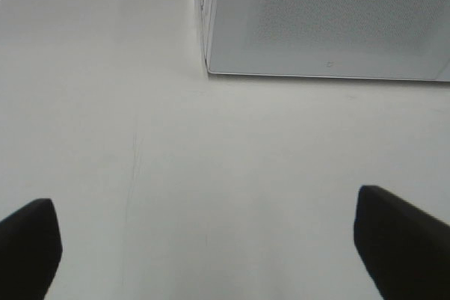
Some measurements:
In the pointing direction, the distance still to close between the jaws and the microwave seen at column 331, row 20 is 366 mm.
The lateral offset of the microwave seen at column 331, row 20 from the gripper fingertips is 154 mm to the right.
